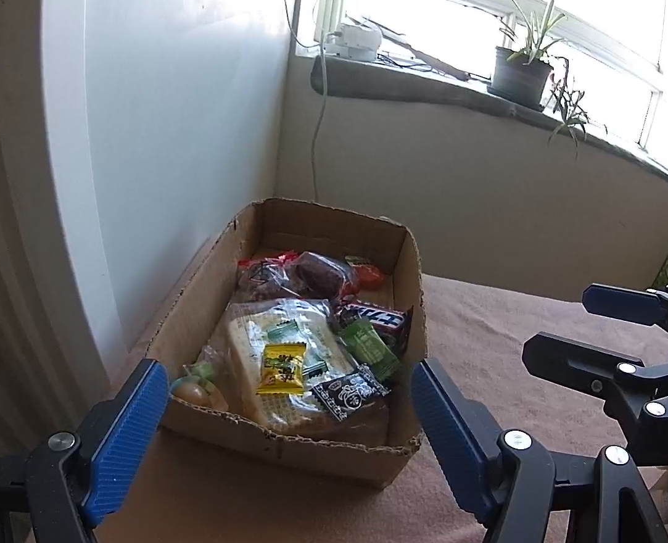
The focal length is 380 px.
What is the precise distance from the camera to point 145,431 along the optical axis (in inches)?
3.41

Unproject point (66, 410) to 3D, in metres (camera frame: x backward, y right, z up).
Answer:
(-0.280, -0.252, -0.138)

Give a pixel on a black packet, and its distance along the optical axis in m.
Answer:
[350, 392], 0.226 m

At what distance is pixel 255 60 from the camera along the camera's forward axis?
46.3 cm

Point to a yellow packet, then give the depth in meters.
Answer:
(282, 369), 0.225 meters

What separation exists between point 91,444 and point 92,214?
167 mm

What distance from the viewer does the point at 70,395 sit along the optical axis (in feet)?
0.848

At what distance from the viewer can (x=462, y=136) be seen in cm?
72.4

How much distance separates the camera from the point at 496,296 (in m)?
0.423

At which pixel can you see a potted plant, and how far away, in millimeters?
(519, 74), 669 millimeters

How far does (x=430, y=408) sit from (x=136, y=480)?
19.5 centimetres

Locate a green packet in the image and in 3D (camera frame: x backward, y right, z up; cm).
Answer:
(368, 346), at (-26.7, 2.5, -5.3)

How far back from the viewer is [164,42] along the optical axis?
0.734 ft

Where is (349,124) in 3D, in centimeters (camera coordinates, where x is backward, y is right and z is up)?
(-73.2, 3.6, 29.8)

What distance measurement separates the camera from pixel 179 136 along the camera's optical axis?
29.9 cm

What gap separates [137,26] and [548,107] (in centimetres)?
85.8

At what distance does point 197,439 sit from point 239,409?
1.65 inches

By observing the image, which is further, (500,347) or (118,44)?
(500,347)

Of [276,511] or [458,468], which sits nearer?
[458,468]

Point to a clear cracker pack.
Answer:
(297, 331)

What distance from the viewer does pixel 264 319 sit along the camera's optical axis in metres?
0.260
